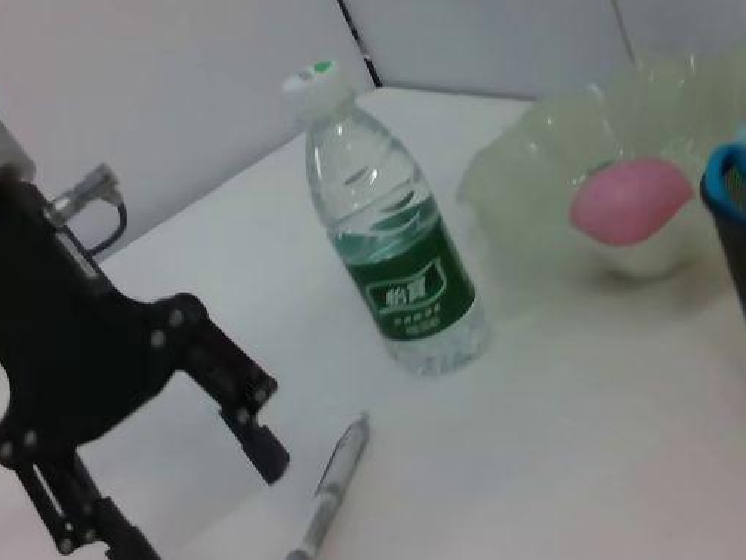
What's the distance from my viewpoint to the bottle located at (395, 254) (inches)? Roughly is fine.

Approximately 18 inches

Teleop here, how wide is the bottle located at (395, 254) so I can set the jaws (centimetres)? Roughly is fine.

Approximately 6 centimetres

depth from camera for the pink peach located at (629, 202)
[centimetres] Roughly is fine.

Approximately 46 centimetres

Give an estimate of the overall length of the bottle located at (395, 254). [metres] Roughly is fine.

Approximately 0.18 metres

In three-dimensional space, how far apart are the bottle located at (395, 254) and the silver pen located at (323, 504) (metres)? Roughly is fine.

Approximately 0.13 metres

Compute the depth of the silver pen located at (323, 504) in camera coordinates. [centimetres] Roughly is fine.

Approximately 43 centimetres

